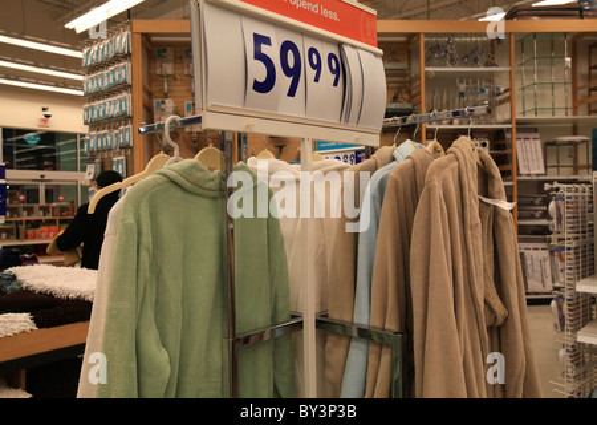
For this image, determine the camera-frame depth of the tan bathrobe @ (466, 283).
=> 1.75m.
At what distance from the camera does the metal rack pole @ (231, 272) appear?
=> 1.61m.
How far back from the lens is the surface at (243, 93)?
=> 1.46m.
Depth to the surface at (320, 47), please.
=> 1.65m.
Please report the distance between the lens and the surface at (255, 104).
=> 1.49m.
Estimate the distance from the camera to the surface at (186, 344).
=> 1.67m.
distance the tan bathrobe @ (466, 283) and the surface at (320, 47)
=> 0.75m.
